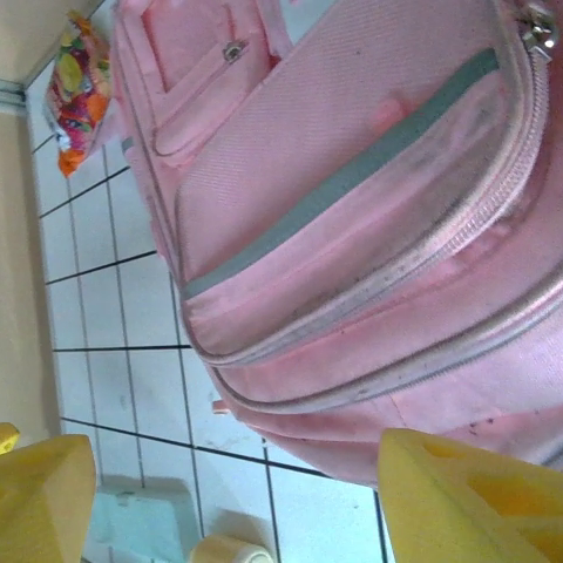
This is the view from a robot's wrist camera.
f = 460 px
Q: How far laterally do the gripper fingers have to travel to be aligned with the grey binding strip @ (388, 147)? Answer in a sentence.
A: To line the gripper up with the grey binding strip @ (388, 147), it needs to move 6.9 centimetres right.
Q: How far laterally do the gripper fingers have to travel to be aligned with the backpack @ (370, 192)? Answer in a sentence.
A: To line the gripper up with the backpack @ (370, 192), it needs to move 6.3 centimetres right.
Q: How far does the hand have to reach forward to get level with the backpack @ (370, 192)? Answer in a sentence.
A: The remaining forward travel before the fingers are even with the backpack @ (370, 192) is 13.4 centimetres.
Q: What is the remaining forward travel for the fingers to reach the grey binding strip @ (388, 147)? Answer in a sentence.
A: The axial distance from the jaws to the grey binding strip @ (388, 147) is 13.6 centimetres.
